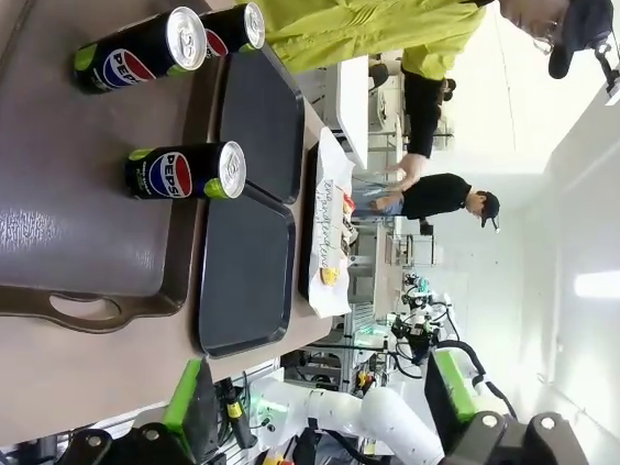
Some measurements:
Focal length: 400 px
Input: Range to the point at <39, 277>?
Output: 0.272 m.
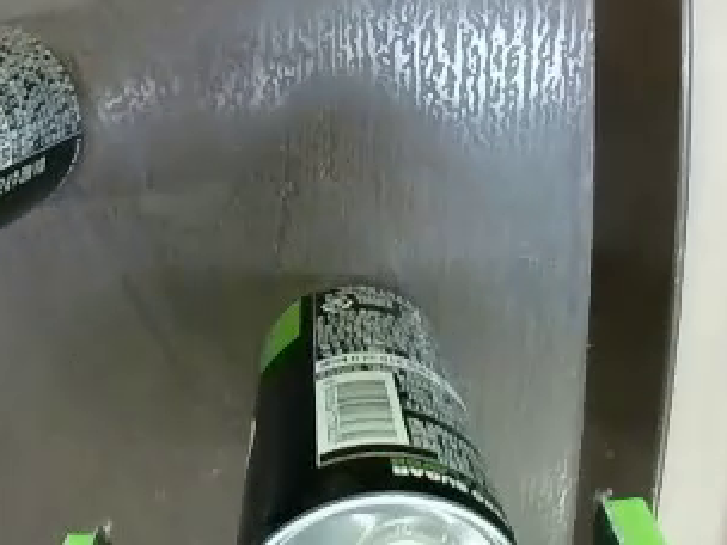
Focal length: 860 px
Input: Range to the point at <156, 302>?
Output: 0.244 m.
